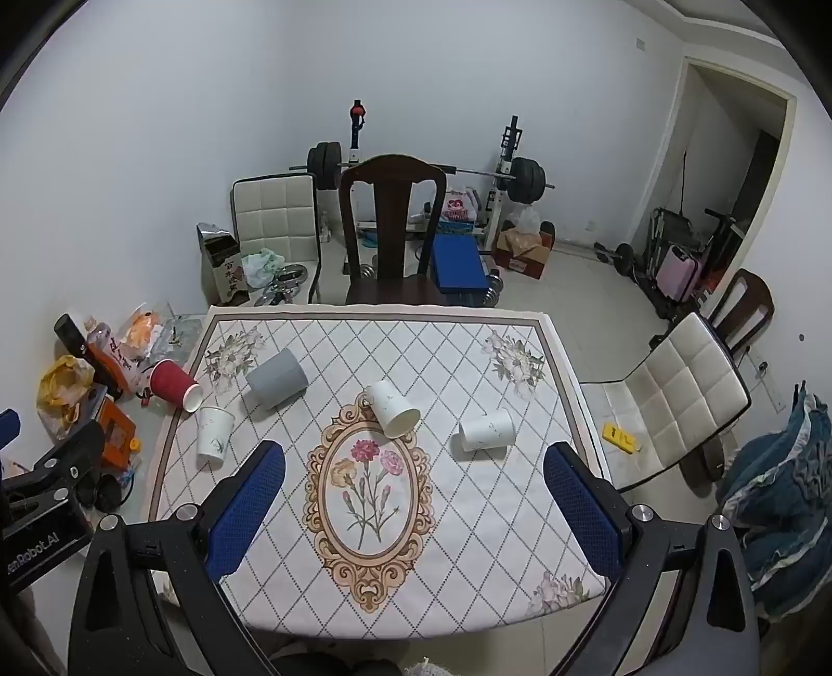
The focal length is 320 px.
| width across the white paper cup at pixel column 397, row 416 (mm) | 59 |
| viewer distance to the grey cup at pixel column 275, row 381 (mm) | 537 |
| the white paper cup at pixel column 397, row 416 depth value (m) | 0.517 |
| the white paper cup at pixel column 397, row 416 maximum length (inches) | 4.0 |
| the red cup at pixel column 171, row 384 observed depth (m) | 0.504 |
